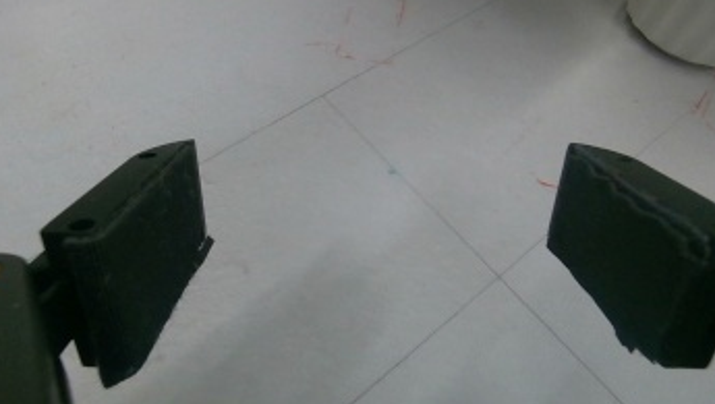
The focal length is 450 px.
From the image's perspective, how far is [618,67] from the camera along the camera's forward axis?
193mm

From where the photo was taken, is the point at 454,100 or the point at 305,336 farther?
the point at 454,100

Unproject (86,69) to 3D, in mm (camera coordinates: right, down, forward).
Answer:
(-107, -52, 175)

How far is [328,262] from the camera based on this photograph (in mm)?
141

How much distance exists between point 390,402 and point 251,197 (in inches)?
3.05

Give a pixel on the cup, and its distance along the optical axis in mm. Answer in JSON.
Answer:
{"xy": [705, 13], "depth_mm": 173}

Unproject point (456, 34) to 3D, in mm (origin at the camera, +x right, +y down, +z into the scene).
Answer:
(43, -73, 197)

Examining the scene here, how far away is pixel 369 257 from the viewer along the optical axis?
0.469 feet

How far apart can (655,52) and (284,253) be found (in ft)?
0.599

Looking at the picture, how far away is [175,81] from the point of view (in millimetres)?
175

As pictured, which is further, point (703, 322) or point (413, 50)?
point (413, 50)

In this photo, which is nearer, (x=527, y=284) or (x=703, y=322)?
(x=703, y=322)

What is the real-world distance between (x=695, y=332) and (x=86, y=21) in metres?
0.227

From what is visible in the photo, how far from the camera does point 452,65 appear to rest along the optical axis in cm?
18.8

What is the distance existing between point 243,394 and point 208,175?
7.3 centimetres

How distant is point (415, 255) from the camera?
0.473 feet

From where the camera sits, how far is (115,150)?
6.18 inches

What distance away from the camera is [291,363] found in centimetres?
12.5
